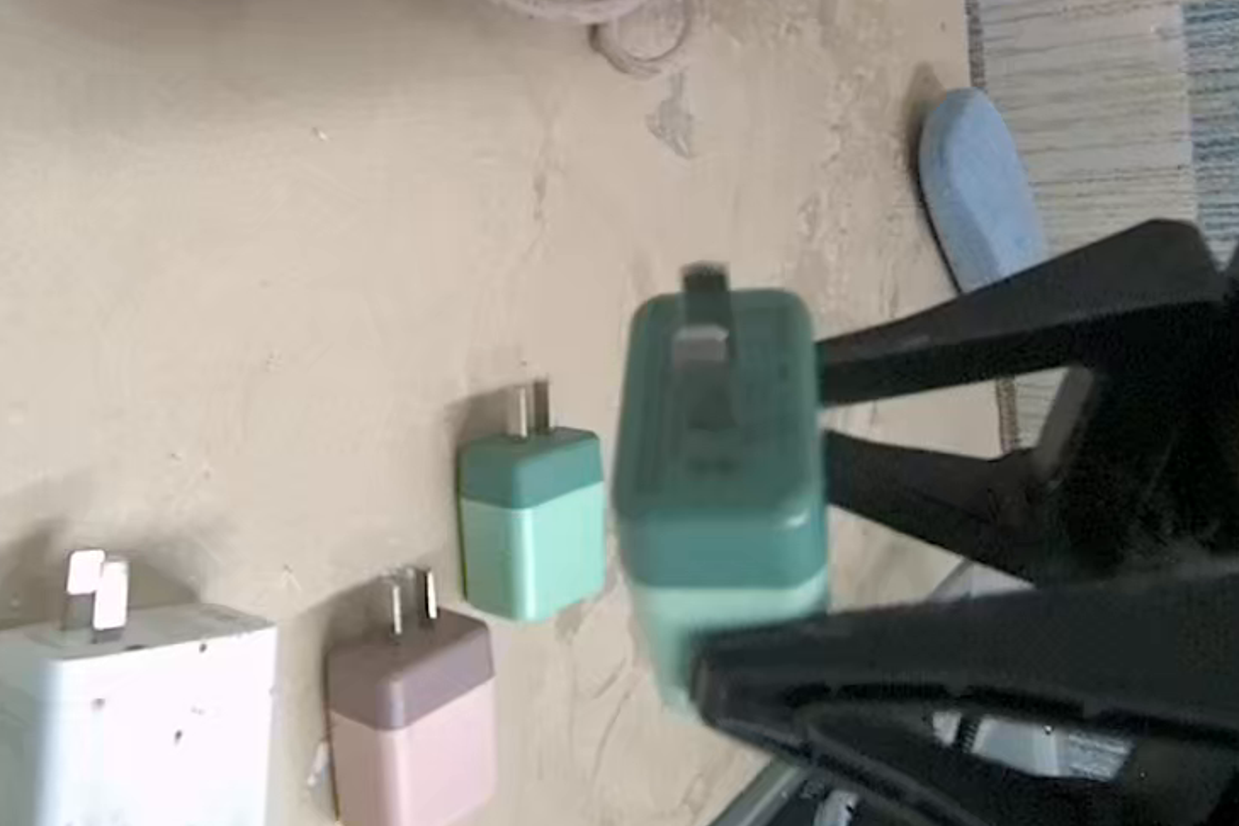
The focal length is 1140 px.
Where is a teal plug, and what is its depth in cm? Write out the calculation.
Position in the image: (529, 478)
Opposite edges: (527, 387), (536, 621)
Apparent size = sqrt((536 - 527)**2 + (621 - 387)**2) = 234 px
True size ~ 6.6 cm
Distance = focal length * true size / apparent size = 1140 * 6.6 / 234 = 32.2 cm
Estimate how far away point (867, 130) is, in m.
0.536
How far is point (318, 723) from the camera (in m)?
0.298
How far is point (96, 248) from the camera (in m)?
0.245
